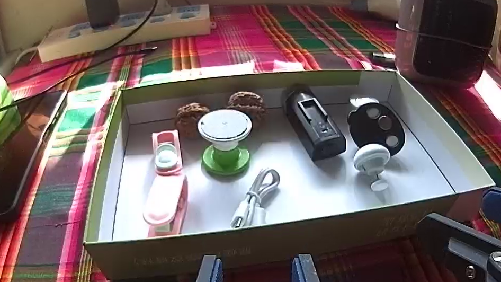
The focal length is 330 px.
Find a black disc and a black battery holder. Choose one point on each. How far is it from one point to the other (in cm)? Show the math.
Black disc: pixel (378, 129), depth ≈ 22.4 cm
Black battery holder: pixel (313, 124), depth ≈ 22.7 cm
Gap in the image plane ≈ 4.8 cm
Depth gap = 22.7 − 22.4 = 0.3 cm
Straight-line distance = √(gap in the image plane² + depth gap²) = √(4.8² + 0.3²) = 4.8 cm
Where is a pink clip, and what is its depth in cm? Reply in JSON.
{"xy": [167, 201], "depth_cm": 16.8}
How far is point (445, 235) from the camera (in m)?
0.115
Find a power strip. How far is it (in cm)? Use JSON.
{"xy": [121, 29], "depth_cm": 37.5}
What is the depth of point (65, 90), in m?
0.278
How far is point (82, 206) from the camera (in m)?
0.197
